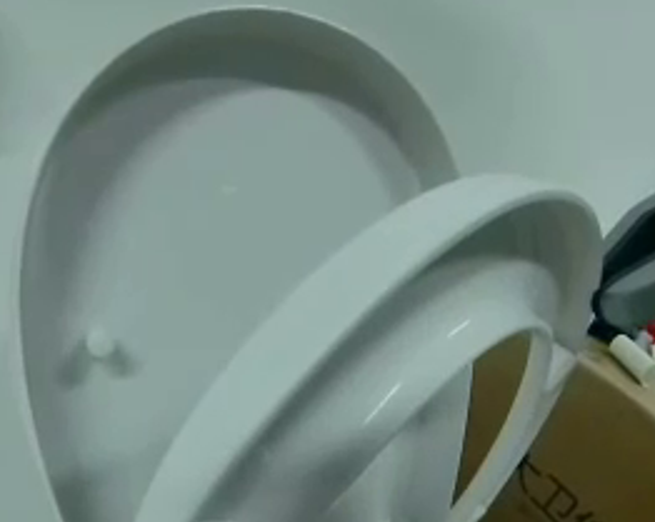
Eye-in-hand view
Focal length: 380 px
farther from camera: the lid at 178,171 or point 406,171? Point 406,171
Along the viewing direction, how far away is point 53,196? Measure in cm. 14.8 cm
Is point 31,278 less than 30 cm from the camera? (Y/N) Y
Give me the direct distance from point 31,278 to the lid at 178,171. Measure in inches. 4.0 in
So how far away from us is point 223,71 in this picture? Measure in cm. 22.2 cm
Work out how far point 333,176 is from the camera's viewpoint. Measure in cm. 28.5 cm
